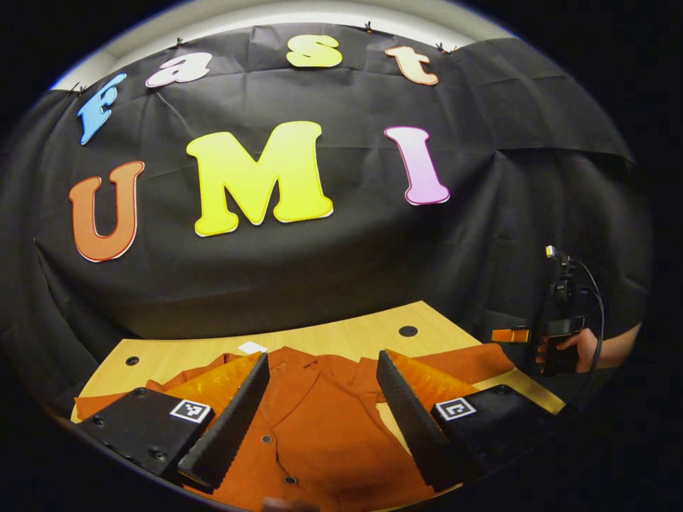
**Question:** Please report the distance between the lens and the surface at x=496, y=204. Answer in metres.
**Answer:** Approx. 0.725 meters

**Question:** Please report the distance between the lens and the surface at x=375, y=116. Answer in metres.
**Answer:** Approx. 0.535 meters

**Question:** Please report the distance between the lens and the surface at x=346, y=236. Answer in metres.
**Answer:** Approx. 0.586 meters

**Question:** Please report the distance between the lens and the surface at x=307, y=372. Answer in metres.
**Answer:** Approx. 0.444 meters

